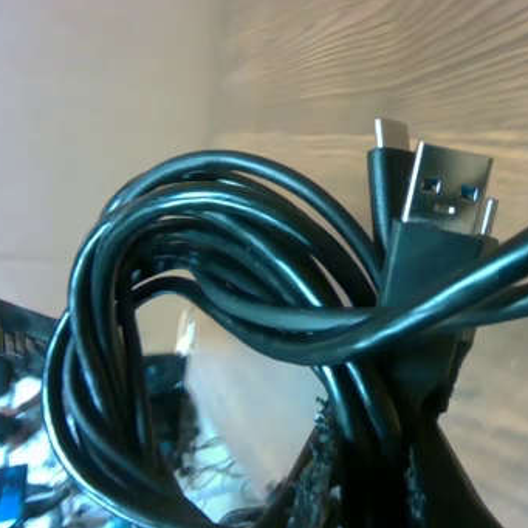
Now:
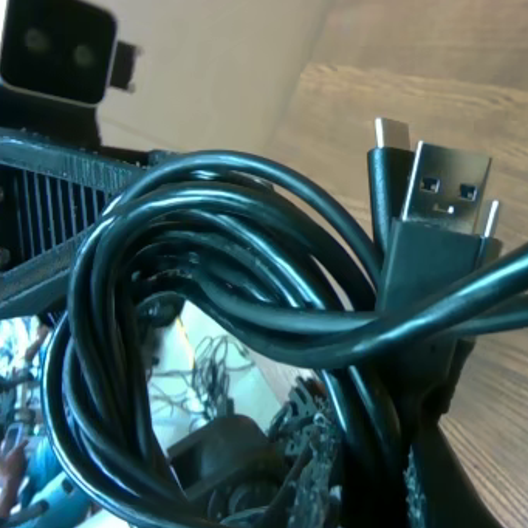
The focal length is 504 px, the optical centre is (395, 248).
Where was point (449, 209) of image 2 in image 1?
moved
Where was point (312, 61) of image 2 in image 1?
[220, 131]
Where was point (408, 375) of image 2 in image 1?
moved
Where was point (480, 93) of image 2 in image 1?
[365, 146]
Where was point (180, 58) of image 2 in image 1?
[81, 172]
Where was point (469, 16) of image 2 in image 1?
[338, 60]
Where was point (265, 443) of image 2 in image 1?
out of view
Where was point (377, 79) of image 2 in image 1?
[275, 143]
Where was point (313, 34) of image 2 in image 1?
[215, 103]
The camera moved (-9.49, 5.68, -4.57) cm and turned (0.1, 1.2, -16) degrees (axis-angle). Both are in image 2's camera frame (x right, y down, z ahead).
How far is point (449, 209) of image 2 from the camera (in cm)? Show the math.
Same point in image 1: it moved, so can't triangulate
Depth by eye ≈ 9.1 cm
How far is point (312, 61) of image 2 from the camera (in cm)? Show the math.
Same point in image 1: (220, 131)
Lens distortion: small
Without the rotation = (220, 131) rotated by (-0.1, -1.2, 16) degrees = (248, 86)
Disparity in x = 248 - 312 = -64 px
Pixels from centre = 248 - 395 = -147 px
Depth = (focal length · move right - pixels from centre · move ahead) / disparity = (504 · (-9.49) - (-147) · (-4.57)) / (-64) = (-4782.96 - 671.79) / (-64) = -5454.75 / (-64) = 85.2 cm
